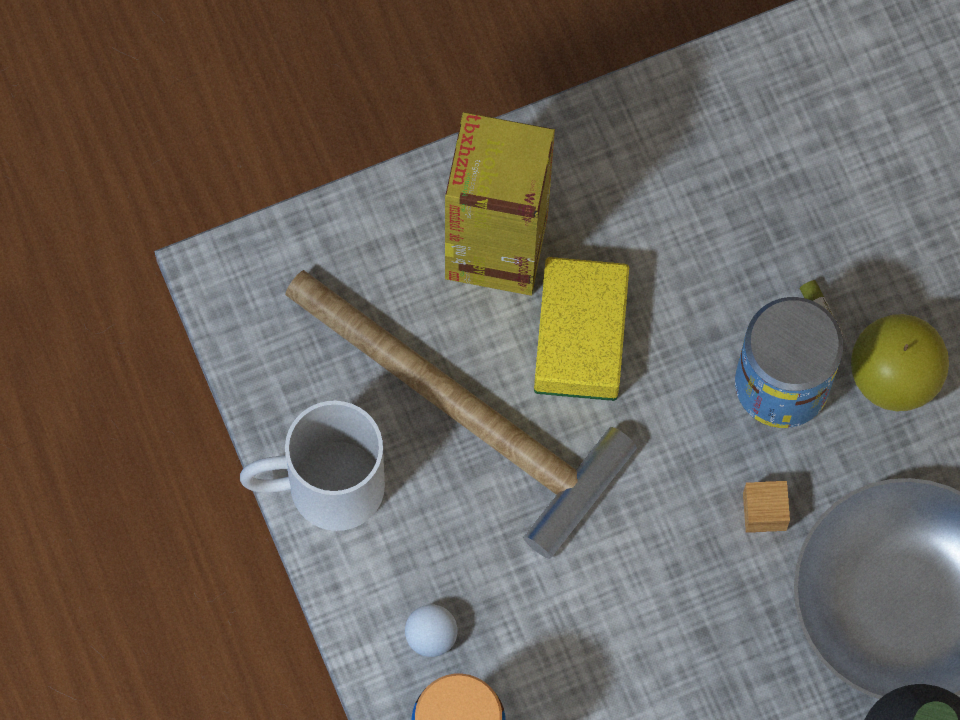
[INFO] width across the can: 7 cm
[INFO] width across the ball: 4 cm
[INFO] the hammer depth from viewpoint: 293 cm
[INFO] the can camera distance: 286 cm
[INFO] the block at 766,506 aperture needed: 3 cm
